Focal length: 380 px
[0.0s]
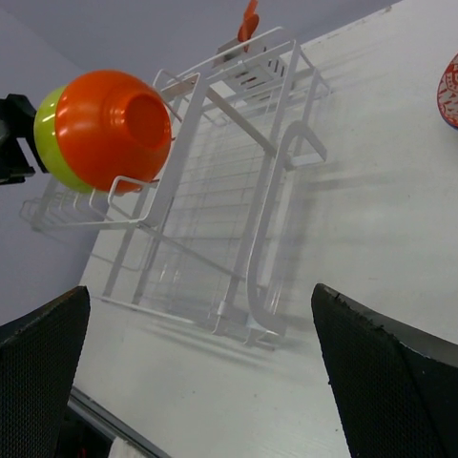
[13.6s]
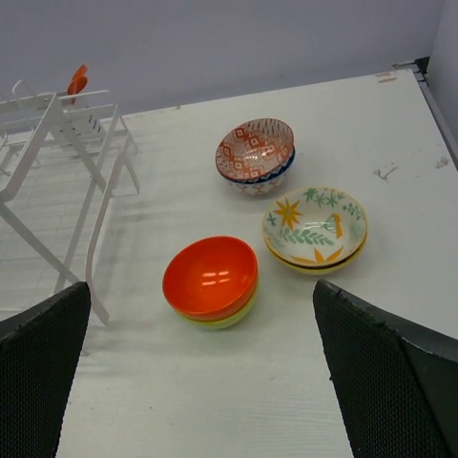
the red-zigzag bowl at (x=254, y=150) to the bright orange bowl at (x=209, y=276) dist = 237 millimeters.
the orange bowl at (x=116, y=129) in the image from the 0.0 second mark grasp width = 96 millimeters.
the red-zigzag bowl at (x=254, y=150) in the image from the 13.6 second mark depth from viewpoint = 591 millimeters.
